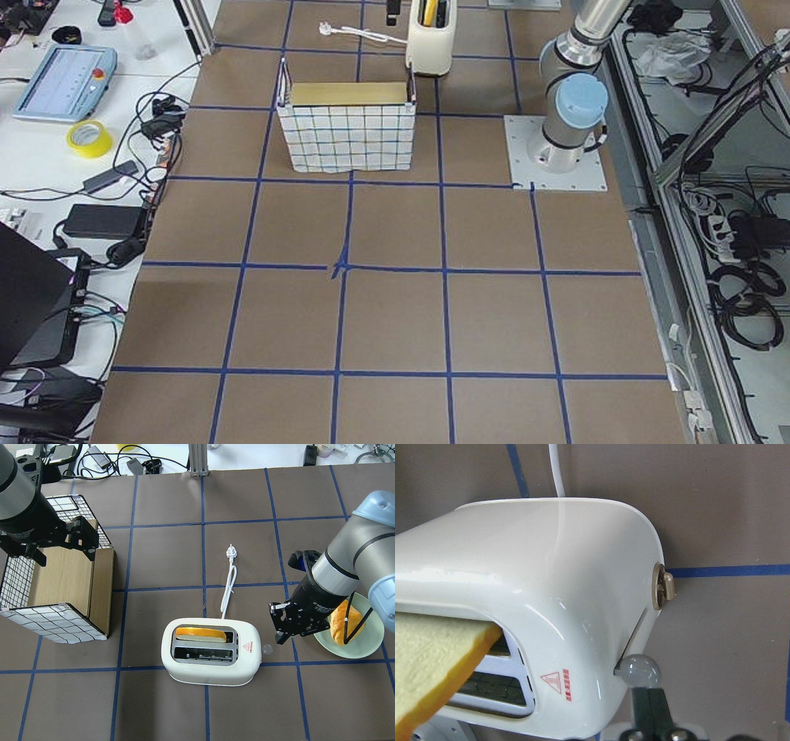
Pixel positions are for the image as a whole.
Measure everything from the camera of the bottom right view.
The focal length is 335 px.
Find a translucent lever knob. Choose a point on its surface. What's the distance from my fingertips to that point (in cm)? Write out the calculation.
Where the fingertips would meet: pixel (647, 708), depth ≈ 16.0 cm
Translucent lever knob: pixel (639, 670), depth ≈ 19.0 cm
Ahead = object depth − fingertip depth = 19.0 − 16.0 = 3.0 cm
Right of the fingertips ≈ -0.2 cm
Down from the fingertips ≈ -1.1 cm
Distance = √(ahead² + right² + down²) = √(3.0² + (-0.2)² + (-1.1)²) = 3.2 cm
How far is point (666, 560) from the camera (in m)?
0.314
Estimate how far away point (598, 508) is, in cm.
26.8
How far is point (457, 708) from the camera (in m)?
0.243
